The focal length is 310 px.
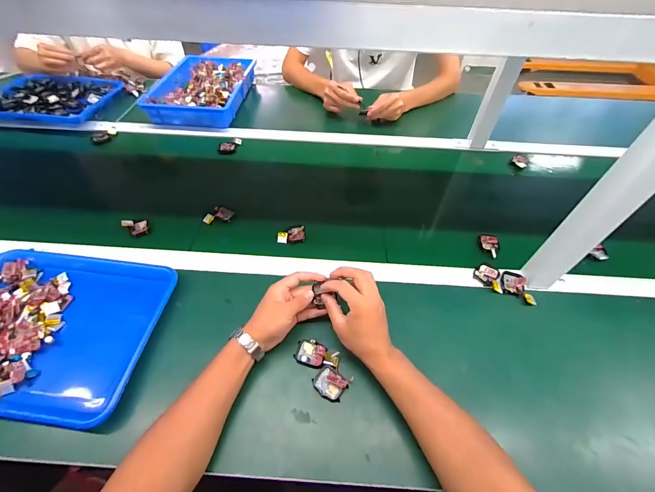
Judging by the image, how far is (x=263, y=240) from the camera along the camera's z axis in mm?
612

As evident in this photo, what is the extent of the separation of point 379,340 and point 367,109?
65.8cm

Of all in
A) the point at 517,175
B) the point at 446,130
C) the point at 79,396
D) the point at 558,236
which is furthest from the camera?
the point at 446,130

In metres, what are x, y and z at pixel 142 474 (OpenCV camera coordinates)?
(-0.197, 0.243, 0.330)

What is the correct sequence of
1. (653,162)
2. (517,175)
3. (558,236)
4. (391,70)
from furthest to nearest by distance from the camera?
(391,70)
(517,175)
(558,236)
(653,162)

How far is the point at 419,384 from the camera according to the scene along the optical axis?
39.2 cm

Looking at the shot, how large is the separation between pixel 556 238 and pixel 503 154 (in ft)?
1.28

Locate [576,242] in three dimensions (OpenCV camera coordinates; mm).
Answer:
(373, -5, 464)

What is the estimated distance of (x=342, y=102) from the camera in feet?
2.78

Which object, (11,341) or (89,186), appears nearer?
(11,341)

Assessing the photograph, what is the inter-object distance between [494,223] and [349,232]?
19.18 inches

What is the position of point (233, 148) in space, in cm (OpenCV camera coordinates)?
(-24.3, -25.0, 79.9)

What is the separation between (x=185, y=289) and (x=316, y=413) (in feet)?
0.96

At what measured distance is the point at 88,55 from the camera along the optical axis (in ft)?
2.92

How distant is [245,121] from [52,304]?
0.69m

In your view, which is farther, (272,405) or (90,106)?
(90,106)

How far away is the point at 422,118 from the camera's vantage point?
92.3cm

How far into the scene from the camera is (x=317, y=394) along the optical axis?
442mm

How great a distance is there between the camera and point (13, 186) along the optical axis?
67.7cm

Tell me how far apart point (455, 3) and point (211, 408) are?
52.8 centimetres

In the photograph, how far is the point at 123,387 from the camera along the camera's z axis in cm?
42.0

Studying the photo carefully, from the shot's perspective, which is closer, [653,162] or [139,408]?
[653,162]

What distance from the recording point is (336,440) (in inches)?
16.27
